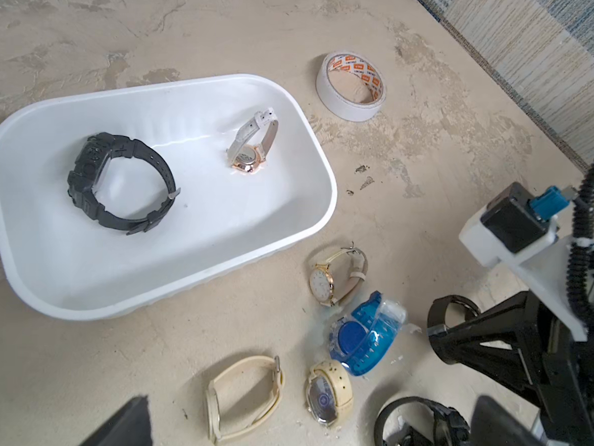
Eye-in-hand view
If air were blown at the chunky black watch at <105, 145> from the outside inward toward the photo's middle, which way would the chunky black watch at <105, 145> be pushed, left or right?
right
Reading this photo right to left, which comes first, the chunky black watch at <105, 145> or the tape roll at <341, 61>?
the tape roll
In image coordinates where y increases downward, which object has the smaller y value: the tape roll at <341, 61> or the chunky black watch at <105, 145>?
the tape roll
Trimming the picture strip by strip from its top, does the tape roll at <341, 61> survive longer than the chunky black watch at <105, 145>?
no
